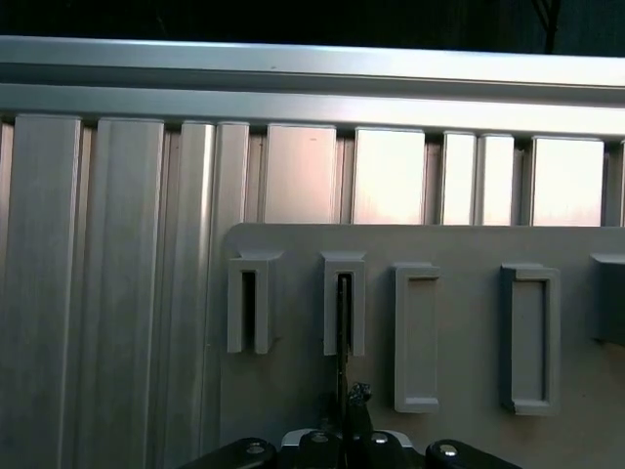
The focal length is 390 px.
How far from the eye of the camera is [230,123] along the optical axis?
17.6 cm

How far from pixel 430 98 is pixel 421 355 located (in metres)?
0.113

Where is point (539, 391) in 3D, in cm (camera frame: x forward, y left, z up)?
(15.5, -9.3, -6.1)

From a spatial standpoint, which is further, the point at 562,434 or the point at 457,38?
the point at 457,38

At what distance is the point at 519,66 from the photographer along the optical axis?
17.1 centimetres

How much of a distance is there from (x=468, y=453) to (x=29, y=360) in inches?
7.36

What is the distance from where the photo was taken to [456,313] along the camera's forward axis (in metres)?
0.165

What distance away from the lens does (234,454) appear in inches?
3.59

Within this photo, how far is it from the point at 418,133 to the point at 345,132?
3.3 centimetres

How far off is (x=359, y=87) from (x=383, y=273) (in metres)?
0.084

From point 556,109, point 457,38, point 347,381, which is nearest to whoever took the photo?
point 347,381

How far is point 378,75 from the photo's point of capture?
17.2cm

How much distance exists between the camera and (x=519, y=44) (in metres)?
1.010

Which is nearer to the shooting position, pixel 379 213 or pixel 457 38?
pixel 379 213

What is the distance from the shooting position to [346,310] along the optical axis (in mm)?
149

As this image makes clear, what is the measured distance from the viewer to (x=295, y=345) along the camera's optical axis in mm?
168

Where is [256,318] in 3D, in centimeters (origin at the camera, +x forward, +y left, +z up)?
(14.6, 2.1, -2.9)

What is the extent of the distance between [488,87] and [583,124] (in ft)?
0.149

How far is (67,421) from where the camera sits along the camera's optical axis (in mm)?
176

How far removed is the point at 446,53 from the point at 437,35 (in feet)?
3.268

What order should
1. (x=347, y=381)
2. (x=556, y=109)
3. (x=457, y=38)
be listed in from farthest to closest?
1. (x=457, y=38)
2. (x=556, y=109)
3. (x=347, y=381)

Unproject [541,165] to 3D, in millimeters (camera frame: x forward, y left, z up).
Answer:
(172, -103, 33)
